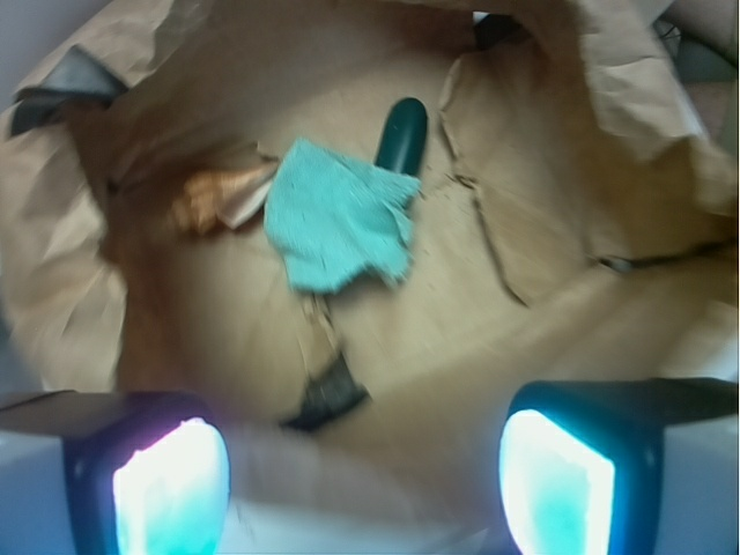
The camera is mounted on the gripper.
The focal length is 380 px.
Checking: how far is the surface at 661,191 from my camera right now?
About 14.8 centimeters.

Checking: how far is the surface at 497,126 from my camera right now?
About 22.1 centimeters.

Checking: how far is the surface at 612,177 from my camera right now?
About 19.3 centimeters.

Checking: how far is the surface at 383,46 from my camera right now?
About 21.8 centimeters.

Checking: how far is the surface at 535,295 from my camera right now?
About 21.1 centimeters.

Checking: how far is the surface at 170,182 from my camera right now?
About 21.6 centimeters.

